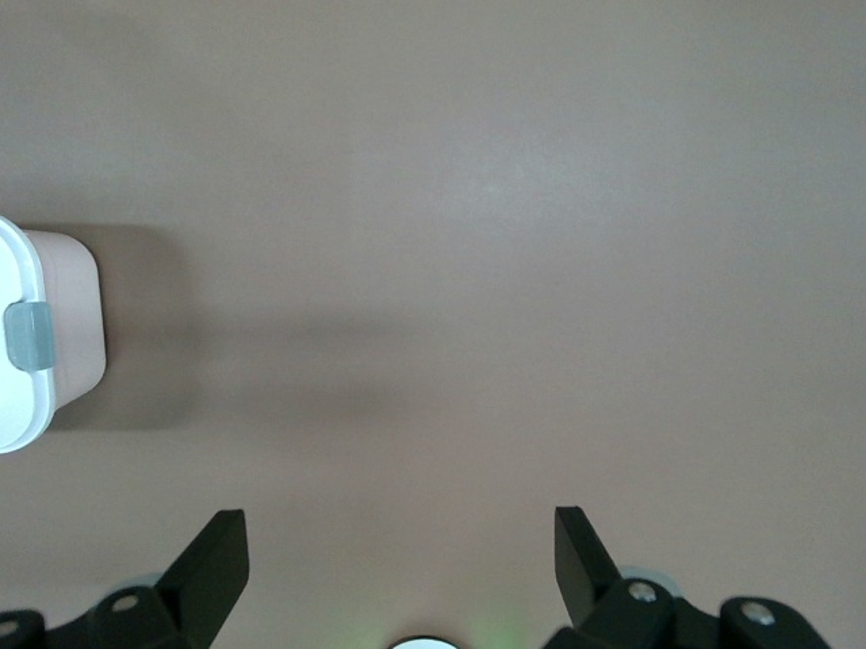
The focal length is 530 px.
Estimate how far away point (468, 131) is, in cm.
59.6
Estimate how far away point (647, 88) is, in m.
0.589
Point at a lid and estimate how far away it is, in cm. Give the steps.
Location: (25, 311)
Edges: (27, 238), (27, 444)
Size in pixels = 444 - 238 = 206 px
Actual size ≈ 20.1 cm
Depth = focal length · actual size / size in pixels = 530 · 20.1 / 206 = 51.7 cm
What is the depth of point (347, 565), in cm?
68.6
